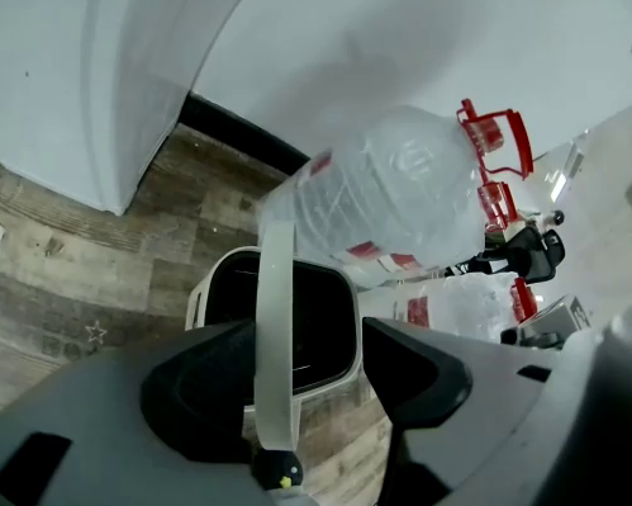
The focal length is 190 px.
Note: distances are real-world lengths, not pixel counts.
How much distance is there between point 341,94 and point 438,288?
54.5 cm

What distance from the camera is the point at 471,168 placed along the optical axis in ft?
0.76

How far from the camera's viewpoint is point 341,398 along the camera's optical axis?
49.8 cm

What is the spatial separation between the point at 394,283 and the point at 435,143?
0.45m

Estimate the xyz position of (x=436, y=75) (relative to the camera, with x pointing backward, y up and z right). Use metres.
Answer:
(-0.289, 0.398, 0.288)

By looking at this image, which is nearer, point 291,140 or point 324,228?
point 324,228

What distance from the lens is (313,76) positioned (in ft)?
1.00

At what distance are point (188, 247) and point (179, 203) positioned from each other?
0.10 m

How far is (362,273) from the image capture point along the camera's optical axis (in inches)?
23.47

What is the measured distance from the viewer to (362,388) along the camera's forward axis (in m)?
0.56

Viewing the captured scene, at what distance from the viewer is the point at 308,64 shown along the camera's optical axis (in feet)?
0.91

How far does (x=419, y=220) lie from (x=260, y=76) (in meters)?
0.42

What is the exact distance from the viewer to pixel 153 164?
29.4 cm

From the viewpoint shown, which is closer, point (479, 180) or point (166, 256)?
point (479, 180)

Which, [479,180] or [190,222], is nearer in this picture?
[479,180]

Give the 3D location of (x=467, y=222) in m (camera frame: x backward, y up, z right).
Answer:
(-0.256, 0.042, 0.240)

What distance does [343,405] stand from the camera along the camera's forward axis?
0.50 meters
